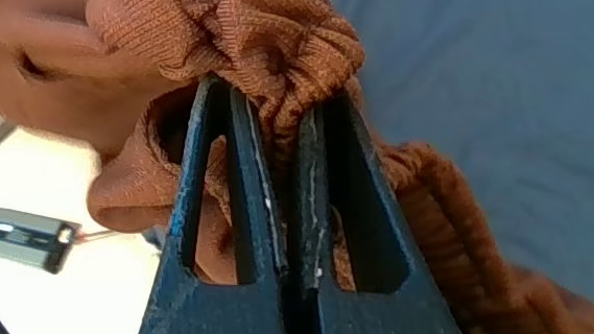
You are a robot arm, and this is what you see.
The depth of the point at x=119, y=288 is 139.2 cm.
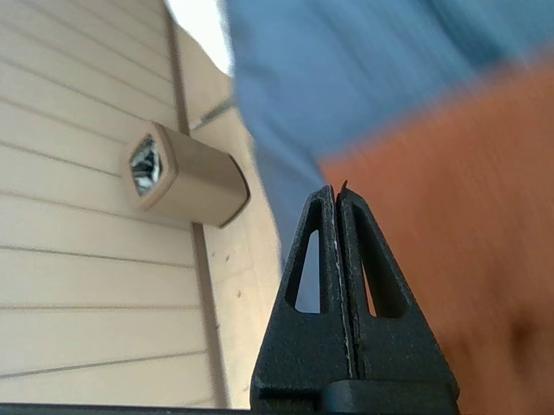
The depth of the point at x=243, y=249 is 109.3 cm.
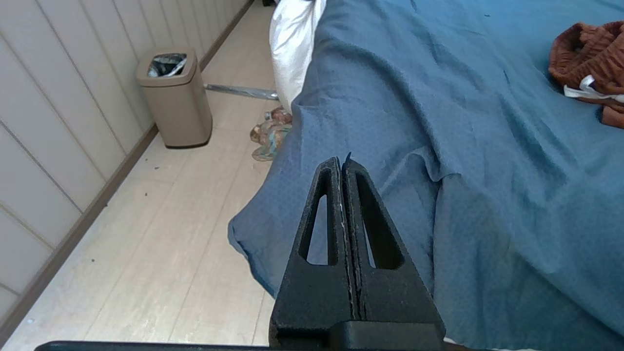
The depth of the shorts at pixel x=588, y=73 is 40.8 cm.
